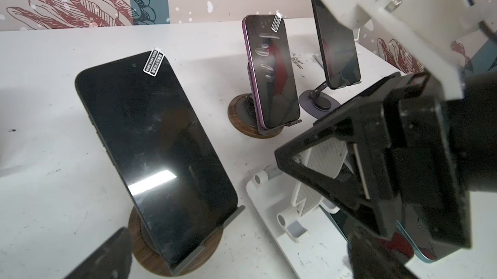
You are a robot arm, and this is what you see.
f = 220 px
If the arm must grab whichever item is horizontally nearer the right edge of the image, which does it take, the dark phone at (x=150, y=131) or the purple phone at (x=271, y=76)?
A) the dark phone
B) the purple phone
B) the purple phone
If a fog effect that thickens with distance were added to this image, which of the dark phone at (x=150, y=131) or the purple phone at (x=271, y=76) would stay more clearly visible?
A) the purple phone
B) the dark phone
B) the dark phone
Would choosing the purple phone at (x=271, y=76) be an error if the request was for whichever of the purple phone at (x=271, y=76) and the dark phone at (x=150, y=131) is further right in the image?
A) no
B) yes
A) no
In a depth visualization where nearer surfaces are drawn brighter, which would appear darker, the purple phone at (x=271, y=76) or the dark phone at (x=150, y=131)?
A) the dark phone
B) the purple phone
B) the purple phone
